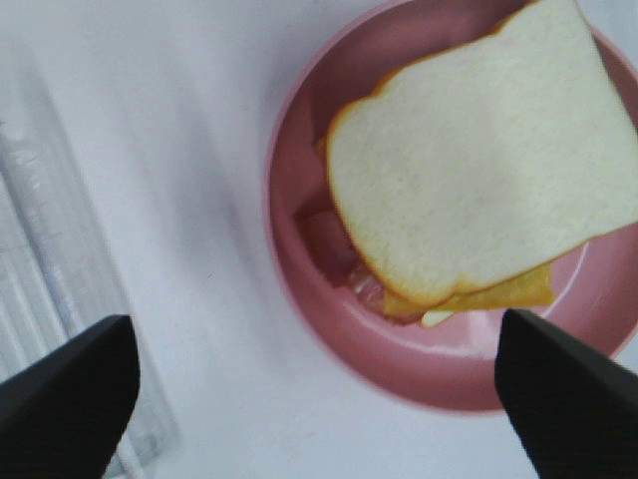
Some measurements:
### How far in front of the tool tip does the plate @ (440,366) sit along the approach axis, ignoring sideways offset?
[A] 0.22 metres [B] 0.11 metres
B

### what's the in-plane offset to the plate @ (440,366) from the tool tip's line
[A] 0.07 metres left, 0.09 metres up [B] 0.07 metres right, 0.09 metres down [C] 0.07 metres left, 0.09 metres down [D] 0.07 metres right, 0.09 metres up
B

